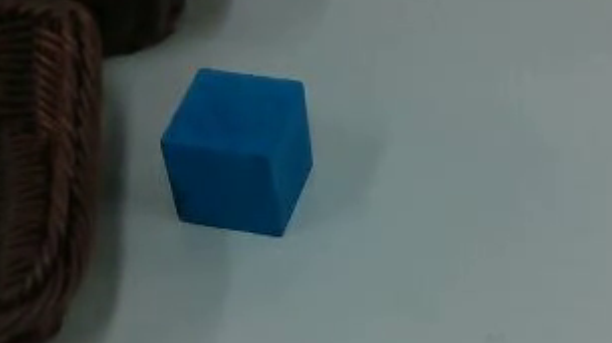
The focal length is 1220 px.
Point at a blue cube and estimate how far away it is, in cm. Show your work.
Position in the image: (235, 141)
Opposite edges: (227, 227), (248, 74)
Apparent size = sqrt((248 - 227)**2 + (227 - 74)**2) = 154 px
True size ~ 6.7 cm
Depth = focal length * true size / apparent size = 1220 * 6.7 / 154 = 53.1 cm
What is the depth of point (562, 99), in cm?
58.3
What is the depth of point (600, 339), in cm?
48.8
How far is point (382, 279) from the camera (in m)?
0.518
